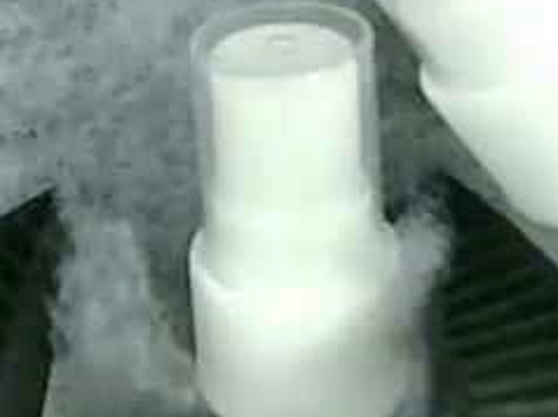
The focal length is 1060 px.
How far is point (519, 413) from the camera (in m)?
0.088
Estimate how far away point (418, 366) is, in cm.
10.7
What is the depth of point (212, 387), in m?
0.112
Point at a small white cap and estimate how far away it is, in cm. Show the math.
Location: (296, 275)
Endpoints: (201, 229), (382, 217)
Apparent size = √((382 − 201)² + (229 − 217)²) = 181 px
True size ≈ 1.8 cm
Distance from the camera = focal length × true size / apparent size = 1060 × 1.8 / 181 = 10.5 cm
